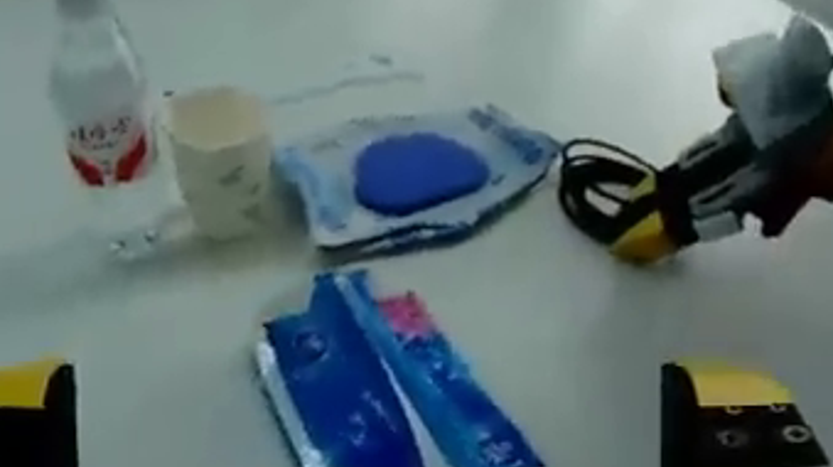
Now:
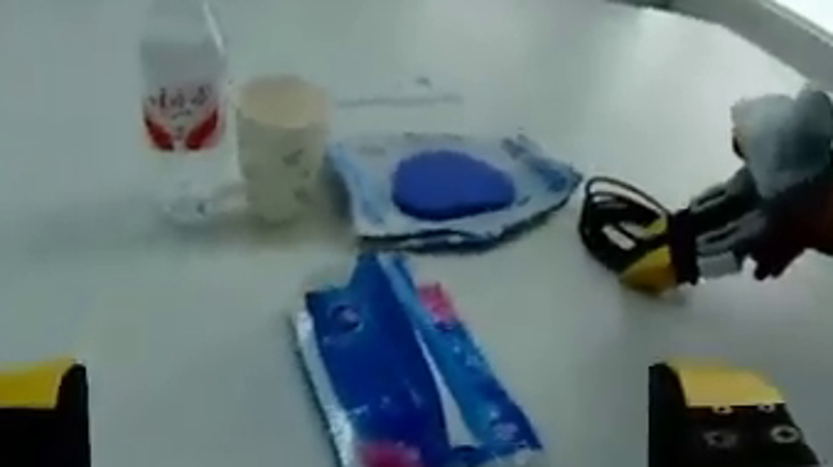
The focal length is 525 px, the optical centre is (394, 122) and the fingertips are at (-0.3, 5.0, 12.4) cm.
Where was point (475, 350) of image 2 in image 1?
[457, 361]
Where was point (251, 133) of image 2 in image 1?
[185, 157]
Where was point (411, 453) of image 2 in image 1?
out of view
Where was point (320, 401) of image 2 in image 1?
[292, 443]
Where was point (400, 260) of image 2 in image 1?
[359, 277]
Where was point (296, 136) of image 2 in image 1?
[231, 154]
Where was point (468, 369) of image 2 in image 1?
[451, 386]
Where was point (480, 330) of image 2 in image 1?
[460, 337]
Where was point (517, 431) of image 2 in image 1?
[512, 449]
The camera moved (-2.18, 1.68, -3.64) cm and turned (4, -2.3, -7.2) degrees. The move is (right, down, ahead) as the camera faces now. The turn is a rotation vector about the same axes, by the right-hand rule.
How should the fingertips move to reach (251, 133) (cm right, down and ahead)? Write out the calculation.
In image 1: (185, 157)
Lens distortion: too large to triangulate
Estimated depth ≈ 33.3 cm
Right of the camera ≈ -9.3 cm
Down from the camera ≈ 0.7 cm
From the fingertips = (right, down, depth) - fingertips = (-9.3, 0.7, 33.3) - (-0.3, 5.0, 12.4) = (-9.0, -4.3, 20.9) cm
Is that point where the fingertips would close? no
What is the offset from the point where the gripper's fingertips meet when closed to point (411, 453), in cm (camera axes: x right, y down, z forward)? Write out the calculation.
In image 1: out of view, so can't triangulate
Estimated depth ≈ 21.3 cm
Right of the camera ≈ 0.8 cm
Down from the camera ≈ 15.7 cm
From the fingertips = (right, down, depth) - fingertips = (0.8, 15.7, 21.3) - (-0.3, 5.0, 12.4) = (1.1, 10.7, 8.9) cm
Is that point where the fingertips would close? no
